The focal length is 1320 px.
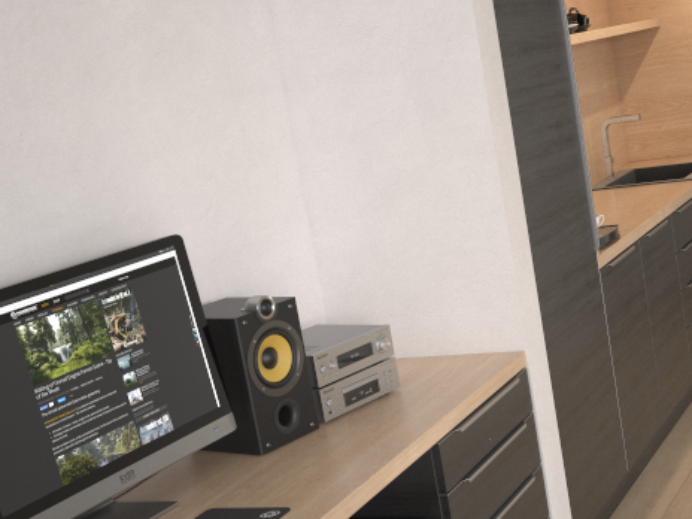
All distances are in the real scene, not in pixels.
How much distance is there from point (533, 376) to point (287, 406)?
0.82 metres

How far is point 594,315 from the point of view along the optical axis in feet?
13.6

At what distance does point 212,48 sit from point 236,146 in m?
0.26

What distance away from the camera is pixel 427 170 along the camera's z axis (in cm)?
361

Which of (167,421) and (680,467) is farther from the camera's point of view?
(680,467)

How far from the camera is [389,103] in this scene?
3614 mm

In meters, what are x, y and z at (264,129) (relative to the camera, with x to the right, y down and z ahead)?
(-0.22, -0.35, 3.64)

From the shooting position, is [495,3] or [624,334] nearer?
[495,3]

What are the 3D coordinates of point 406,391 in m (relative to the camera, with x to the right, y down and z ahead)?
(0.16, 0.34, 3.39)

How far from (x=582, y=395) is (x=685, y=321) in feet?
4.45

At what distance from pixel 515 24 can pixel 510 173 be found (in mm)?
453

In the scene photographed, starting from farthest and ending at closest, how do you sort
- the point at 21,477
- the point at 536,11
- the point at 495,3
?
the point at 536,11, the point at 495,3, the point at 21,477

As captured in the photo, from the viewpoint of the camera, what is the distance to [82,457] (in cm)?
265

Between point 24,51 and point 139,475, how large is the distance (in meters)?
0.91

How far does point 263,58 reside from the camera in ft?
12.0

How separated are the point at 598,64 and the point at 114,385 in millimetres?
4217

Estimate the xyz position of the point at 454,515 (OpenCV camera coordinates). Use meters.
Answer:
(0.25, 0.60, 3.09)

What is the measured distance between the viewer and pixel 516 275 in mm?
3566

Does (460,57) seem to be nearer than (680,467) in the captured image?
Yes

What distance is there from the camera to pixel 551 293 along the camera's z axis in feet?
12.5

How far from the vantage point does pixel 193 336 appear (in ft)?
9.75

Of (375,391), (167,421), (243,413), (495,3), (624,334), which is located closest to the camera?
(167,421)

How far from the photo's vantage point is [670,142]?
6.64 metres
